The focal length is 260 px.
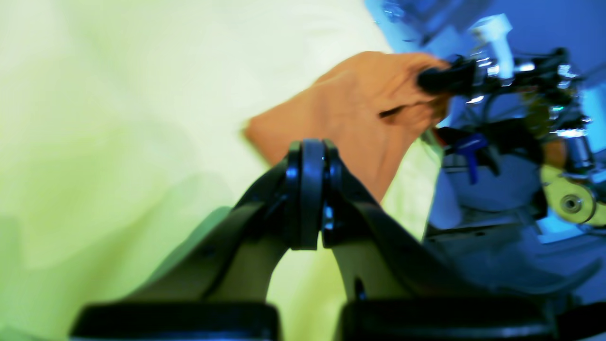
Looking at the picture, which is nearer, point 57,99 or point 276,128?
point 57,99

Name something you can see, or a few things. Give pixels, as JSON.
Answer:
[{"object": "shirt", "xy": [360, 108]}]

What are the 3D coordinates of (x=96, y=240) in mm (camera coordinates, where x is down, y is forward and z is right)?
(30, 115, -95)

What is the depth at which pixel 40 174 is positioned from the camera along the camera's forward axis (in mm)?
109

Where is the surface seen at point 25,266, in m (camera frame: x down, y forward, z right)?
(0.036, 0.097, -0.110)

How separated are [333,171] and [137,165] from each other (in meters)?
0.11

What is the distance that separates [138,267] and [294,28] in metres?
0.30

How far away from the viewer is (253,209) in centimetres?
8.2

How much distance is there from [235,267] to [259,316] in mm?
27

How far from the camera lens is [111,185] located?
0.412 ft

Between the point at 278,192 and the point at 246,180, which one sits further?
the point at 246,180

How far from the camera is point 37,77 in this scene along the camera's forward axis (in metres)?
0.12

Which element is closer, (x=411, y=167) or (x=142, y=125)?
(x=142, y=125)

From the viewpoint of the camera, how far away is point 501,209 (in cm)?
137.5

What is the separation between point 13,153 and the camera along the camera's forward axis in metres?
0.10

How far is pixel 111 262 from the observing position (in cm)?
11.6

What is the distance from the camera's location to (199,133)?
0.558ft

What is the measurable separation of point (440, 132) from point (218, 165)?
0.57 meters
